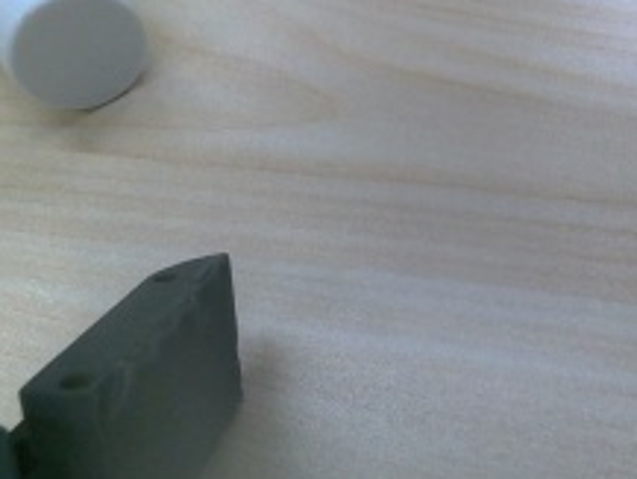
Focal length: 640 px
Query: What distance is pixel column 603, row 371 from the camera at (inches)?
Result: 3.9 in
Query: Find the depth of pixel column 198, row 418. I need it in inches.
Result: 3.2 in
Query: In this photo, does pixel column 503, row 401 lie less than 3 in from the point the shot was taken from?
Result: no
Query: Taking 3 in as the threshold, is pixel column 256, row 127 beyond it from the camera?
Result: yes
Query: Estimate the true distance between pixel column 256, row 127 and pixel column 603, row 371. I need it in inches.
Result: 3.2 in
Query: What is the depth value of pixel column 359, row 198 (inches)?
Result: 4.9 in
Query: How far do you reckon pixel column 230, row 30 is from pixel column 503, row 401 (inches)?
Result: 4.0 in
